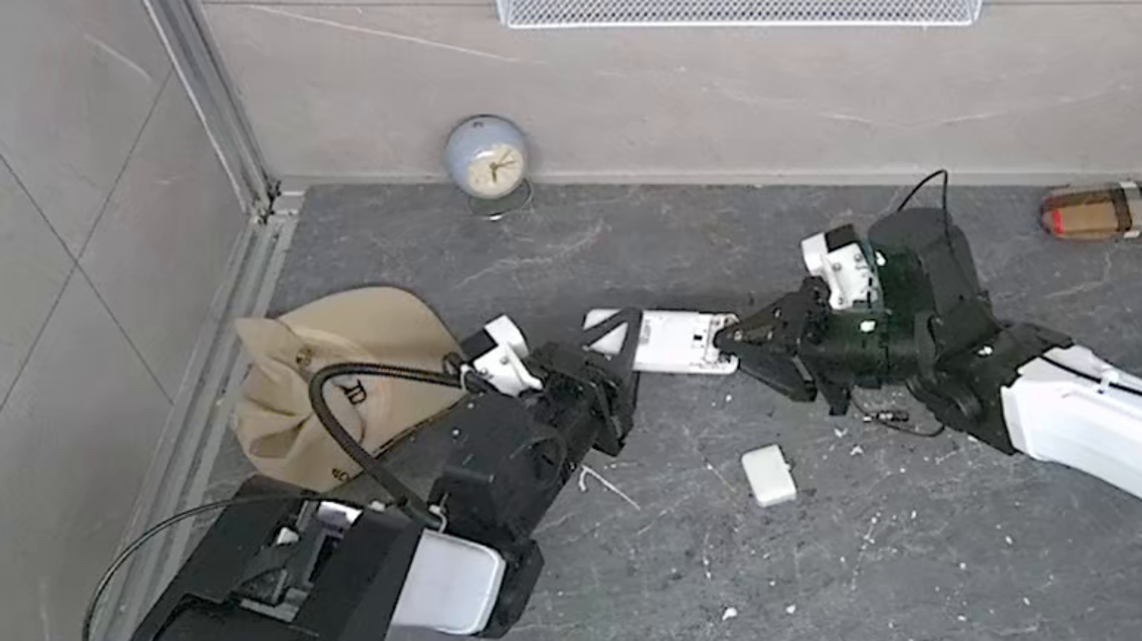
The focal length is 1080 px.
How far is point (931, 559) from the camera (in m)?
0.95
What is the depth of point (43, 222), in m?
0.89
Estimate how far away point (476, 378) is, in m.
0.84
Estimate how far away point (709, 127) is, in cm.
119.9
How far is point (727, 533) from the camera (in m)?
0.95
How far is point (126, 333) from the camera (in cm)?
101.1
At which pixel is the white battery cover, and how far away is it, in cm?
(770, 474), 99.0 cm
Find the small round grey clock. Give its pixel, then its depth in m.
(486, 154), 1.160 m
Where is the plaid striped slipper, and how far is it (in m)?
(1135, 210), 1.162 m
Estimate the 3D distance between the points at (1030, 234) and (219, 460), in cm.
86.1
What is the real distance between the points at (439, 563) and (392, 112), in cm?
68.5
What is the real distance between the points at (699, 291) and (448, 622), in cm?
52.4
